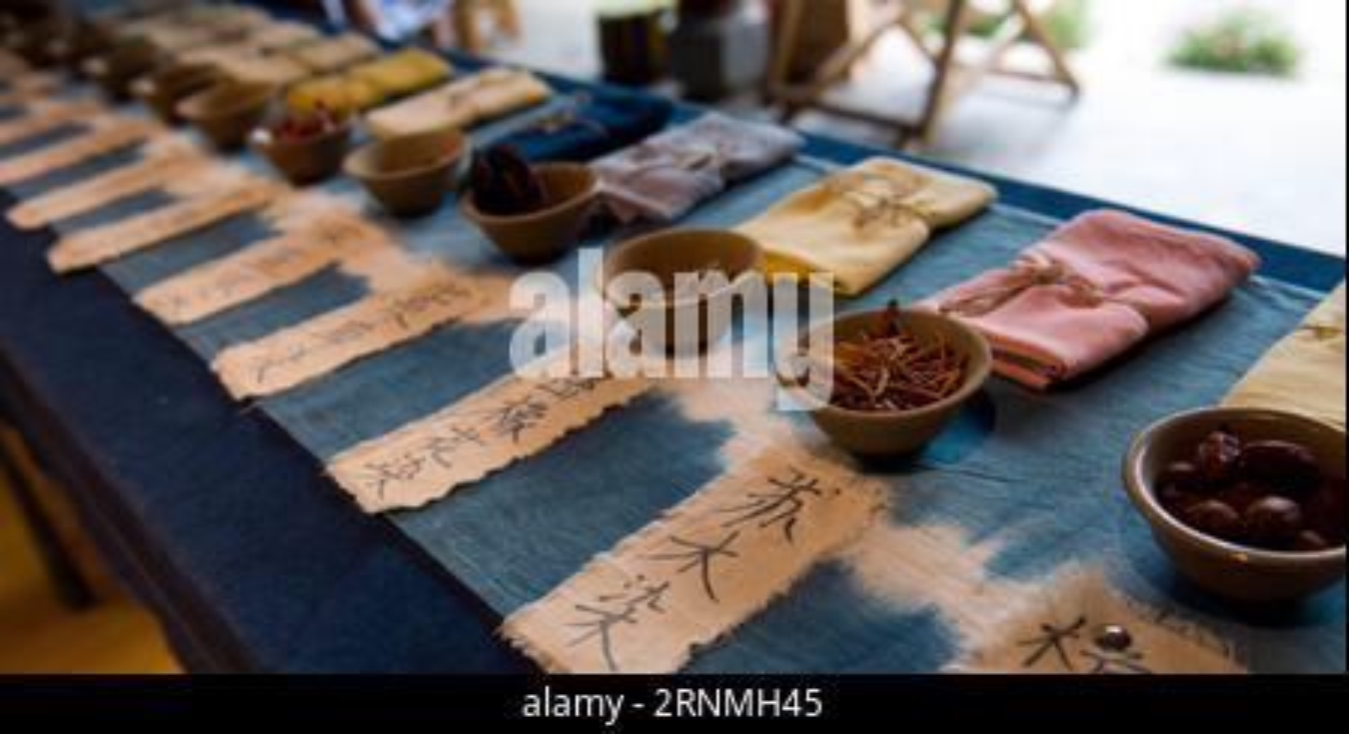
Input: How far should the jaws open to grab the small ceramic bowl at pixel (891, 420)?
Output: 8.5cm
Input: How far should the jaws open to grab the paper strip at pixel (696, 567)?
Output: 5.7cm
Input: How far is the folded cloth at pixel (1092, 295) to the dried red date at pixel (1281, 465)?
Output: 19.5cm
Input: The tied knot on fabric at pixel (1026, 283) is how far from the yellow folded fabric at pixel (861, 220)?
Output: 13.4cm
Input: Which would the camera see as farther away: the folded cloth at pixel (1092, 295) or the dried red date at pixel (1281, 465)?
Output: the folded cloth
